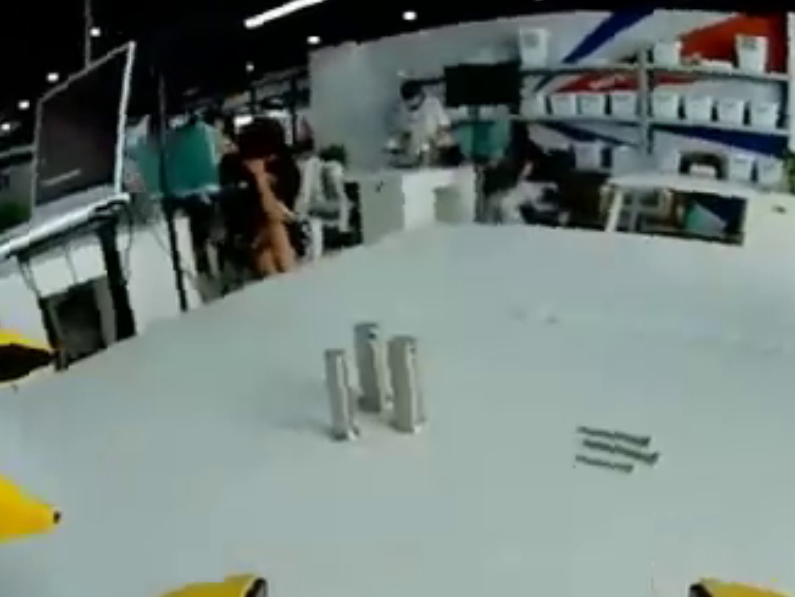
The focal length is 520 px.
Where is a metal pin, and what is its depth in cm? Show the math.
Location: (401, 349)
Edges: (401, 336), (410, 431)
Apparent size = sqrt((410 - 401)^2 + (431 - 336)^2) = 95 px
True size: about 6.7 cm
Distance = focal length * true size / apparent size = 520 * 6.7 / 95 = 36.7 cm
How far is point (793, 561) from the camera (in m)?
0.223
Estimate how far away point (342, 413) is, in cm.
35.0
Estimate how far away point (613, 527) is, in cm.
26.5
